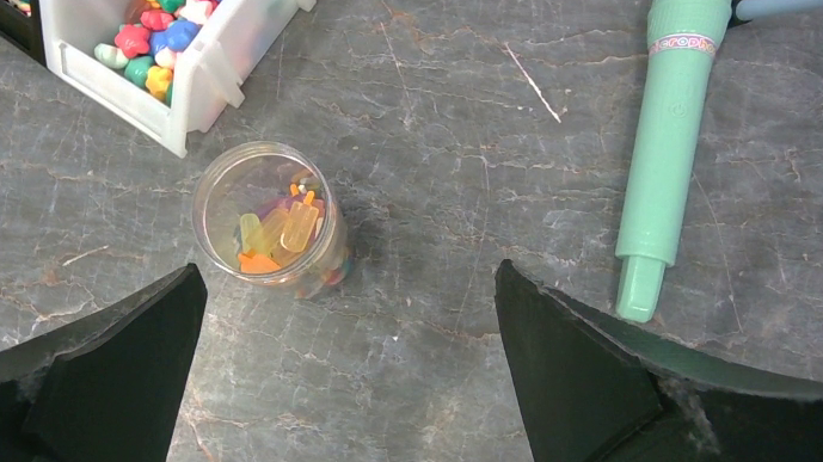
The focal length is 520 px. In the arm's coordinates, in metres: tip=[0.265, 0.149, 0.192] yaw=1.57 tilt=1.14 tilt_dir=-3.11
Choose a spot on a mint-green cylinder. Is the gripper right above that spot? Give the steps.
Mint-green cylinder: at (692, 6)
Spot straight below the gripper: (375, 316)
Offset right in the image ≈ 0.198 m
Offset up in the image ≈ 0.182 m
Image right, in the arm's axes = (cos(yaw), sin(yaw)) = (cos(1.57), sin(1.57)) = (0.001, 1.000)
Image up, in the arm's axes = (-sin(yaw), cos(yaw)) = (-1.000, 0.001)
Move = offset right × image right + offset up × image up = 0.198 × (0.001, 1.000) + 0.182 × (-1.000, 0.001) = (-0.182, 0.198) m
Goal = tip + move = (0.265, 0.149) + (-0.182, 0.198) = (0.083, 0.347) m
Distance to move = √((-0.182)² + 0.198²) = 0.269 m
Lined up (within 0.02 m)? 0.269 ≥ 0.02, so no
